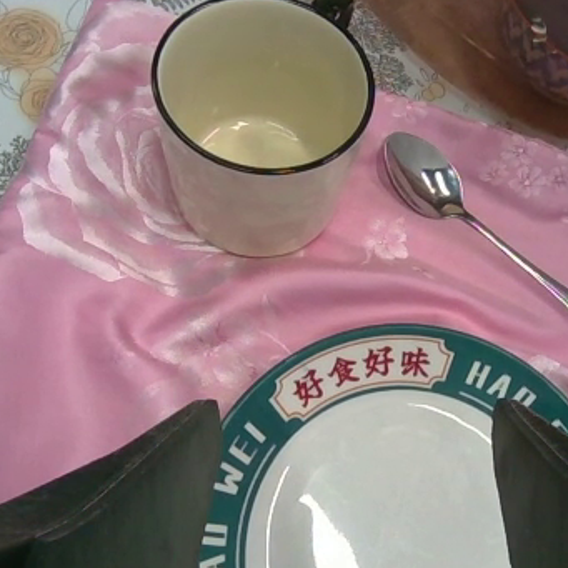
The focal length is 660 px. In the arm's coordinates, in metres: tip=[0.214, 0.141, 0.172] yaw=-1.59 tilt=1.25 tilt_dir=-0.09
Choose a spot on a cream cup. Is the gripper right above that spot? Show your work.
Cream cup: pixel (262, 75)
Spot straight below the gripper: (285, 496)
Offset right in the image ≈ -0.024 m
Offset up in the image ≈ 0.189 m
Image right, in the arm's axes = (cos(yaw), sin(yaw)) = (cos(-1.59), sin(-1.59)) = (-0.019, -1.000)
Image up, in the arm's axes = (-sin(yaw), cos(yaw)) = (1.000, -0.019)
Move = offset right · image right + offset up · image up = -0.024 · (-0.019, -1.000) + 0.189 · (1.000, -0.019) = (0.189, 0.020) m
New position = tip + move = (0.214, 0.141) + (0.189, 0.020) = (0.403, 0.161) m
Distance to move = √(0.189² + 0.020²) = 0.190 m
Lined up (within 0.02 m)? 0.190 ≥ 0.02, so no
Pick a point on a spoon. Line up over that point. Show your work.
Spoon: pixel (423, 179)
Spot straight below the gripper: (285, 496)
Offset right in the image ≈ 0.064 m
Offset up in the image ≈ 0.163 m
Image right, in the arm's axes = (cos(yaw), sin(yaw)) = (cos(-1.59), sin(-1.59)) = (-0.019, -1.000)
Image up, in the arm's axes = (-sin(yaw), cos(yaw)) = (1.000, -0.019)
Move = offset right · image right + offset up · image up = 0.064 · (-0.019, -1.000) + 0.163 · (1.000, -0.019) = (0.162, -0.067) m
New position = tip + move = (0.214, 0.141) + (0.162, -0.067) = (0.376, 0.074) m
Distance to move = √(0.162² + (-0.067)²) = 0.175 m
Lined up before moving (within 0.02 m)? 0.175 ≥ 0.02, so no
